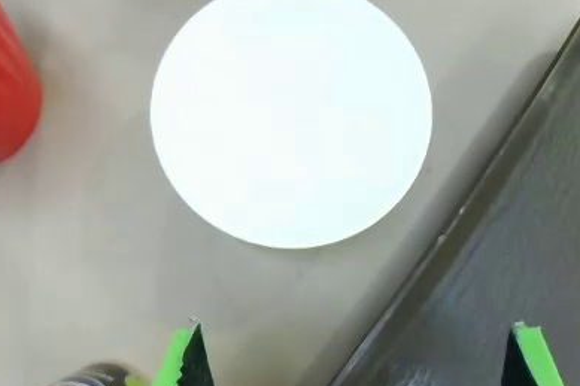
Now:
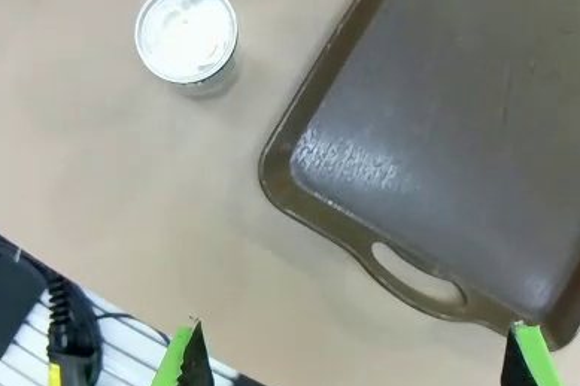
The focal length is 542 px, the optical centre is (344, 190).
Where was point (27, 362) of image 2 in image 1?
out of view
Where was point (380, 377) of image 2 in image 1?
out of view
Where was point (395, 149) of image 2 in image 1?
out of view
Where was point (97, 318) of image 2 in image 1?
out of view
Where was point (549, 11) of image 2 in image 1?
out of view
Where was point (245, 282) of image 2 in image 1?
out of view
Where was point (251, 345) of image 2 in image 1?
out of view
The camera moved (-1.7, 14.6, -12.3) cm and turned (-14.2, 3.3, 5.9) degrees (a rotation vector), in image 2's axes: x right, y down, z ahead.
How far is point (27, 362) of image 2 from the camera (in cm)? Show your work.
In image 1: out of view, so can't triangulate
Depth ~ 48.9 cm
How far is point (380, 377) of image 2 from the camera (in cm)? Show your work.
In image 1: out of view, so can't triangulate
Depth ~ 40.6 cm
